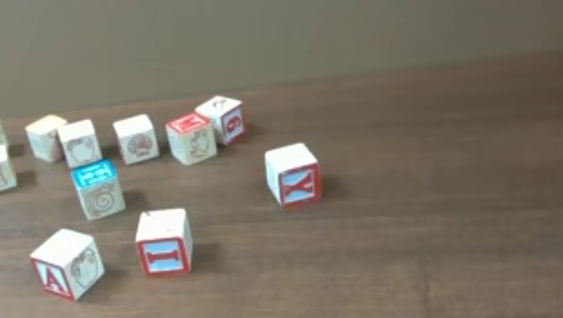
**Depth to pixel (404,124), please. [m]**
Pixel (404,124) sits about 0.503 m away.

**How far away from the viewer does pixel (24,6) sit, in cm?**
Somewhere near 55.1 cm.

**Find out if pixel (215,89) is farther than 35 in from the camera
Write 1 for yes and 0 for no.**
0

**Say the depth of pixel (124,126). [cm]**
48.9 cm.

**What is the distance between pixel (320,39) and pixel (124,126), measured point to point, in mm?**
Estimated: 212 mm.

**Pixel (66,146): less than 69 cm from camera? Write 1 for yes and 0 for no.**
1

